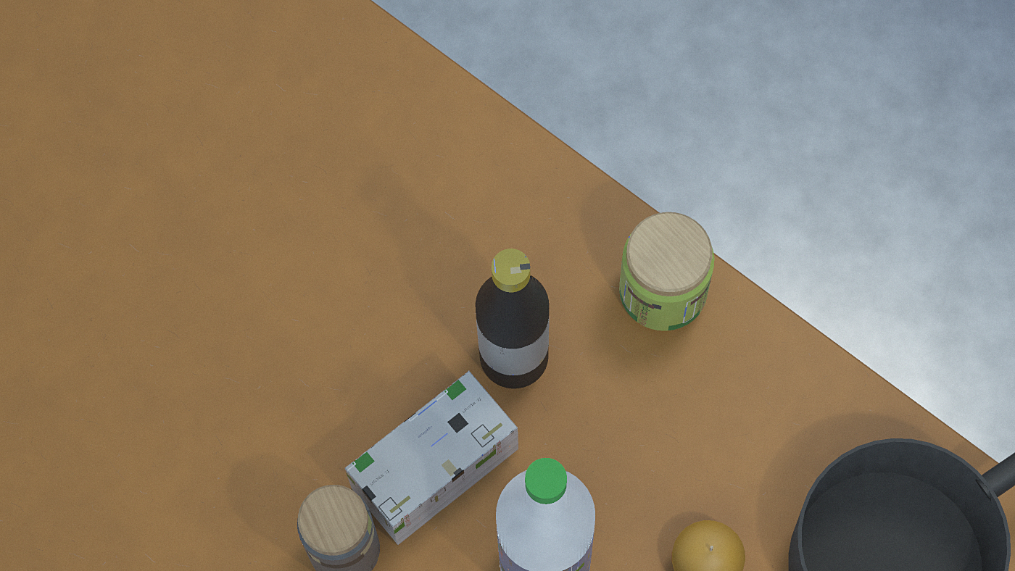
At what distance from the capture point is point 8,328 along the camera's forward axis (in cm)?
192.0

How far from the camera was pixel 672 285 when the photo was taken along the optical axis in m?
1.816

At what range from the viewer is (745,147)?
2905mm

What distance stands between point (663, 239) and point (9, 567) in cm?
61.7

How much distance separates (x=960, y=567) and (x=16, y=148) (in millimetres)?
910

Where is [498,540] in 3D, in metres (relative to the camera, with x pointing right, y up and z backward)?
(-0.007, -0.199, -1.709)

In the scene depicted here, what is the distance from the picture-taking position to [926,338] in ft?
9.237

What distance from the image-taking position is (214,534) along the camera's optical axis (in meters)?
1.857

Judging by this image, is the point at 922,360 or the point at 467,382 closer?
the point at 467,382

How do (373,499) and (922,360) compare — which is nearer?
(373,499)

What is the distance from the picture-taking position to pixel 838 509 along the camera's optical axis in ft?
6.078

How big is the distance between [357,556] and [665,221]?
0.379 metres

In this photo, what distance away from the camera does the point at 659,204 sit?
2.881 metres

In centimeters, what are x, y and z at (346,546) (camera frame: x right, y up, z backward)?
(-12.7, -20.7, -172.9)

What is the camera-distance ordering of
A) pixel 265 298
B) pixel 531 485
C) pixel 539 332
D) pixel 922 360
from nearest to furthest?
pixel 531 485, pixel 539 332, pixel 265 298, pixel 922 360

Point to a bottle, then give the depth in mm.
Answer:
(512,322), 1747 mm

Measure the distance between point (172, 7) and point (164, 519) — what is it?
48.3 cm

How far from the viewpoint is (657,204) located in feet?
9.451
